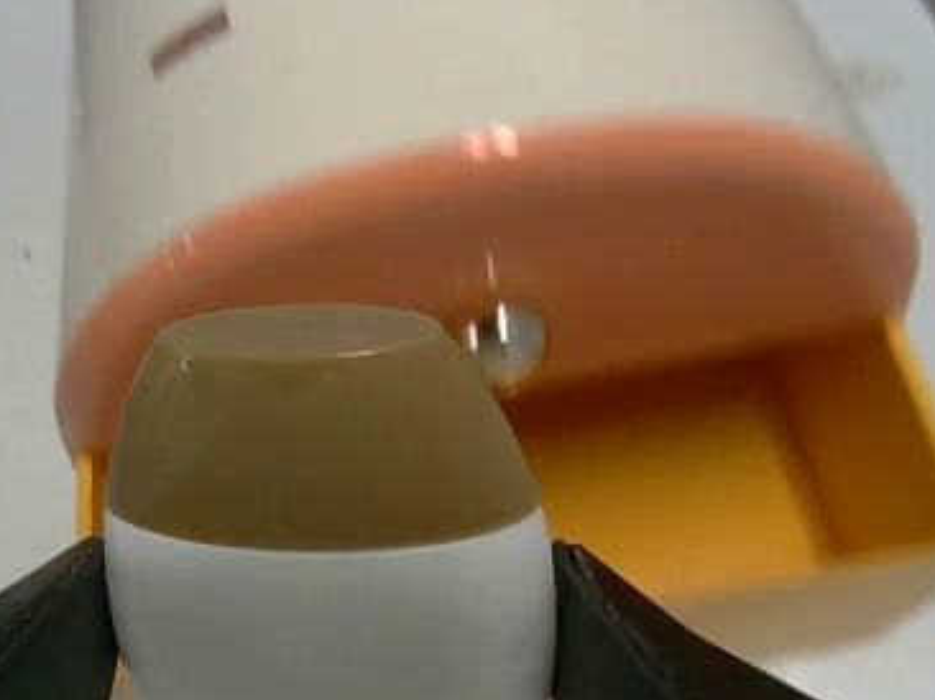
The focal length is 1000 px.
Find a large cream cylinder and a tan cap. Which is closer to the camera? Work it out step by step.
Large cream cylinder: pixel (448, 72), depth ≈ 19.6 cm
Tan cap: pixel (284, 427), depth ≈ 11.6 cm
Comparison: 11.6 < 19.6
Answer: tan cap
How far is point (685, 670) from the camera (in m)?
0.096
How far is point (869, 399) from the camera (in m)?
0.265
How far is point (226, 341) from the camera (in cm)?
12.3
